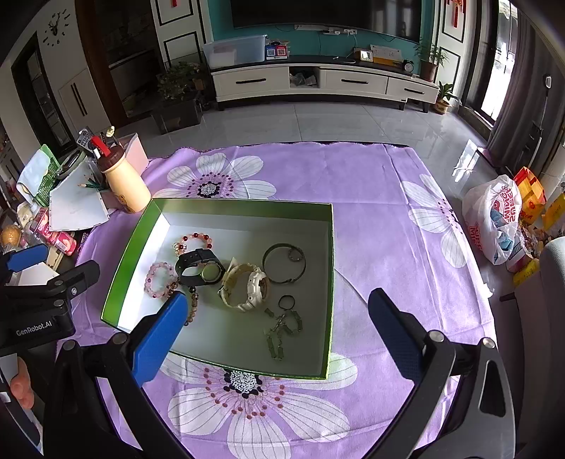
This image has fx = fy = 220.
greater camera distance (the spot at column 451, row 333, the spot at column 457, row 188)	The spot at column 457, row 188
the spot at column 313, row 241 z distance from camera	12.7 inches
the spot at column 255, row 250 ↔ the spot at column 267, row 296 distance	3.0 inches
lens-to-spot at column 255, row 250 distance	12.7 inches
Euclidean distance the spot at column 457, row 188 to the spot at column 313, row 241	52.7 inches
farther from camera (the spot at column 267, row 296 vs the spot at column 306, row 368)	The spot at column 267, row 296
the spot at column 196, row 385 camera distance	8.3 inches
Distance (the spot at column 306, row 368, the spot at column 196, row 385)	5.6 inches
